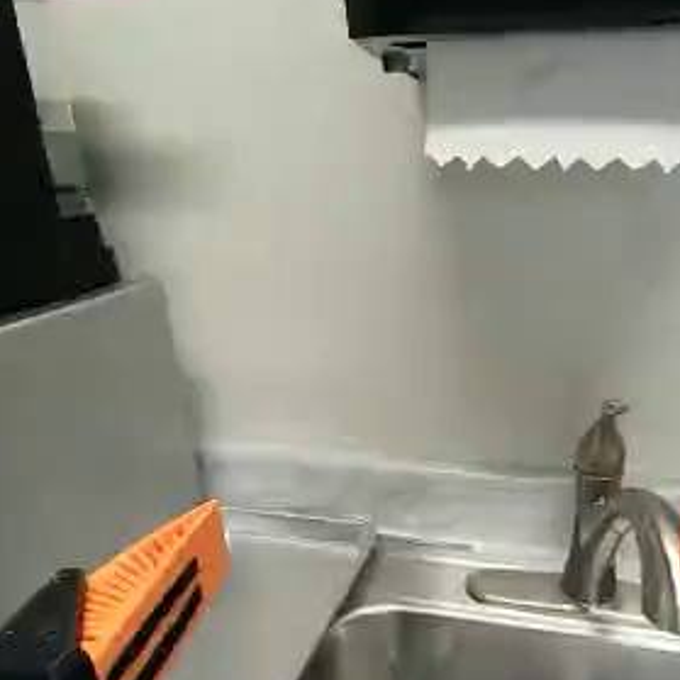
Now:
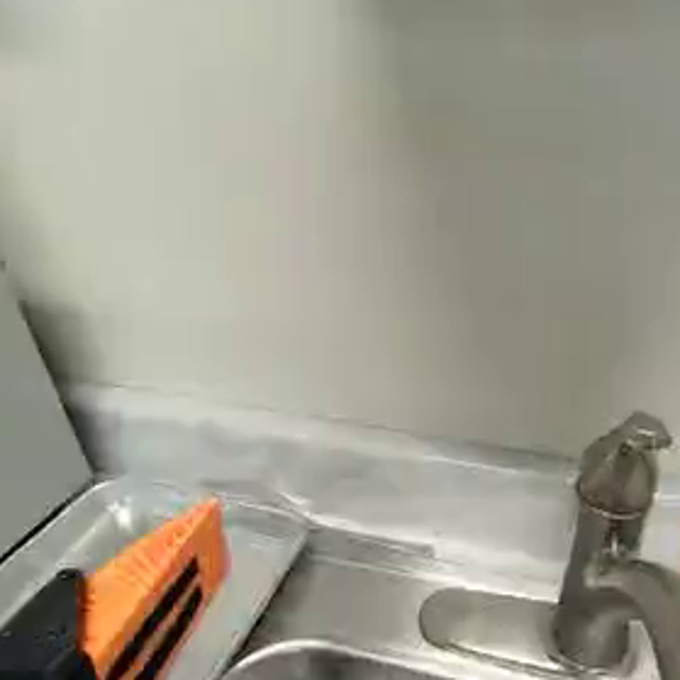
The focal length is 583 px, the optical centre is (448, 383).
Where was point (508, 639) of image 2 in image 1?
[531, 593]
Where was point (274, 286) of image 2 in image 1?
[357, 354]
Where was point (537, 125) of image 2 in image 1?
[536, 248]
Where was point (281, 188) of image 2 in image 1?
[370, 289]
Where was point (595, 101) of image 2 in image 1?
[570, 234]
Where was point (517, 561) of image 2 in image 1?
[532, 551]
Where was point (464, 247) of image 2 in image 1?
[491, 323]
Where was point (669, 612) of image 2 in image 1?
[634, 498]
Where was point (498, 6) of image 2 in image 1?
[512, 184]
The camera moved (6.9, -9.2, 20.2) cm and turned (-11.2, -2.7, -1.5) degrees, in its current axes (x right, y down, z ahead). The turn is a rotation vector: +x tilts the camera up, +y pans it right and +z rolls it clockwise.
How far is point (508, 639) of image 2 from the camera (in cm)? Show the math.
Match in image 1: (531, 593)
Lens distortion: small
With the camera's turn undone = (531, 593) rotated by (11.2, 2.7, 1.5) degrees = (551, 475)
Parallax in y = 475 - 639 = -164 px
Pixels from centre = 475 - 383 = 92 px
Depth = (focal length * move down - pixels from centre * move ahead) / parallax = (583 * (-9.2) - 92 * 20.2) / (-164) = (-5363.6 - 1858.4) / (-164) = -7222 / (-164) = 44.0 cm
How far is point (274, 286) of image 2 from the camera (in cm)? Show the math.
Match in image 1: (357, 354)
Lens distortion: small
With the camera's turn undone = (357, 354) rotated by (11.2, 2.7, 1.5) degrees = (385, 236)
Parallax in x = 385 - 274 = 111 px
Pixels from centre = 385 - 448 = -63 px
Depth = (focal length * move right - pixels from centre * move ahead) / parallax = (583 * 6.9 - (-63) * 20.2) / 111 = (4022.7 - (-1272.6)) / 111 = 5295.3 / 111 = 47.7 cm
